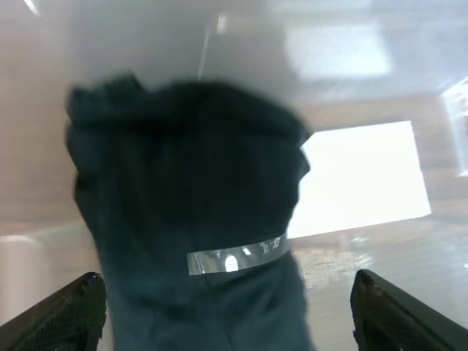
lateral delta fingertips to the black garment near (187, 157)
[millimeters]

left 17

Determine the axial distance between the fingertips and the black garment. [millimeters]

84

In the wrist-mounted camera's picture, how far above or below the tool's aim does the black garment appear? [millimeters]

up 7

